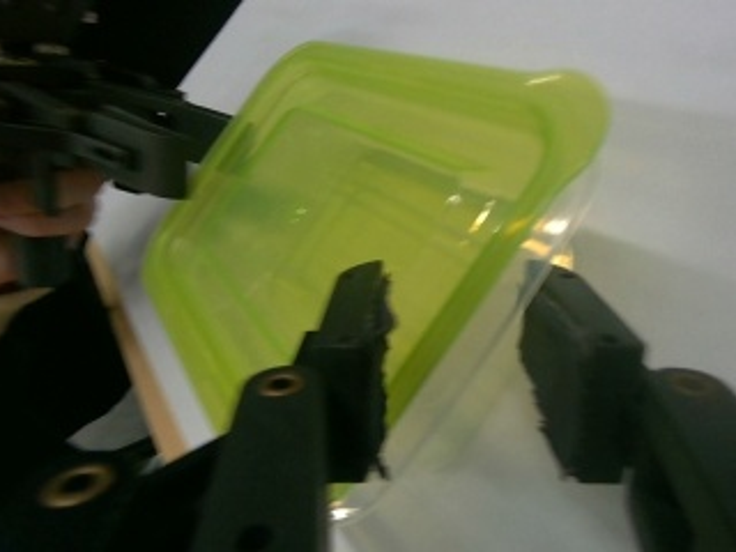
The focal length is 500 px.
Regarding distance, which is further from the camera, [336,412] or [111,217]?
[111,217]

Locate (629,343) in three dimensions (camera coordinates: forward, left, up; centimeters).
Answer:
(6.6, -3.6, -0.9)

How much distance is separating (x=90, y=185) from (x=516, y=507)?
0.249 metres

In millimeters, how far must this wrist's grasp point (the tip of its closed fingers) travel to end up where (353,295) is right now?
30

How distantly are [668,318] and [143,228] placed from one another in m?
0.341

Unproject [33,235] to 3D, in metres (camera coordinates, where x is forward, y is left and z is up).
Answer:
(0.265, 0.167, 0.020)

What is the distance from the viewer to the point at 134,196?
15.94 inches

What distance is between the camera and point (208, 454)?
0.066 metres

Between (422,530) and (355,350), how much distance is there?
3.42 inches

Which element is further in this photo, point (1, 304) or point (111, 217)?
point (111, 217)

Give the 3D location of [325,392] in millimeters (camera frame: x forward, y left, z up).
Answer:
(75, 6, -17)

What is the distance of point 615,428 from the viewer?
6.9 cm

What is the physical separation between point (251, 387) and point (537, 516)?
3.37 inches

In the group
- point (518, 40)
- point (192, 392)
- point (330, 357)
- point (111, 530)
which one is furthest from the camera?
point (192, 392)

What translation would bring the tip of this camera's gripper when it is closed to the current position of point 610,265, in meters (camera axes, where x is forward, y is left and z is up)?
(0.020, -0.047, 0.009)

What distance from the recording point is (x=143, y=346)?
0.289m

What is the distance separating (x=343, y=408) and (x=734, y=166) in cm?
11.8

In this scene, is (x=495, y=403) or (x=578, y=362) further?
(x=495, y=403)

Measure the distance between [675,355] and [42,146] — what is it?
0.748 feet

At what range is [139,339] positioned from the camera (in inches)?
11.70

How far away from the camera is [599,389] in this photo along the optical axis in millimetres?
68

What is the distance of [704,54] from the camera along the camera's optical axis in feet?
0.454

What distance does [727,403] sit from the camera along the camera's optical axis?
60mm

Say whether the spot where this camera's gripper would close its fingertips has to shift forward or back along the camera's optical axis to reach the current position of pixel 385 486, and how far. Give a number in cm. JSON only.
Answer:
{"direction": "forward", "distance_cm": 3.7}

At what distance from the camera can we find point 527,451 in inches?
4.95

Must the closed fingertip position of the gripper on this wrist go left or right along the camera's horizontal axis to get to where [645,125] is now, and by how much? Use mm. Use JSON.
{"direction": "right", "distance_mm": 64}

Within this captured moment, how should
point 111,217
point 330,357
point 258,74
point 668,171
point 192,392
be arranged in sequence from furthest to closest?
point 111,217
point 258,74
point 192,392
point 668,171
point 330,357
